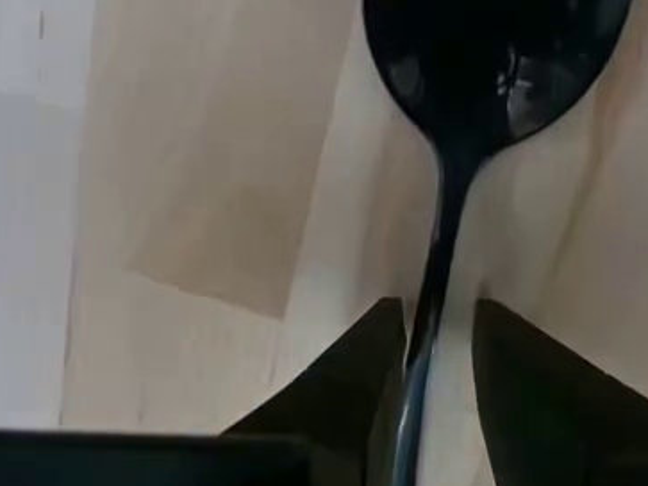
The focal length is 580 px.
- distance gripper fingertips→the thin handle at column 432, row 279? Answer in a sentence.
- From the fingertips, the distance to the thin handle at column 432, row 279 comes to 9 millimetres.
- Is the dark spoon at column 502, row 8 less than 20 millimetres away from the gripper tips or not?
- no
